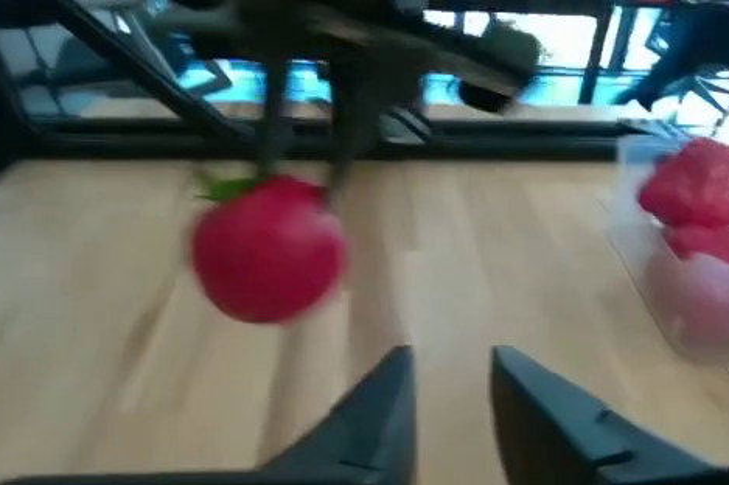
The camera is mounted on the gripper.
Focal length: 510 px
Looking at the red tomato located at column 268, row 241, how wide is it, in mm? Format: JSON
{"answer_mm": 61}

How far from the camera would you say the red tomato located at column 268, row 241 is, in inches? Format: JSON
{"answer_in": 7.8}

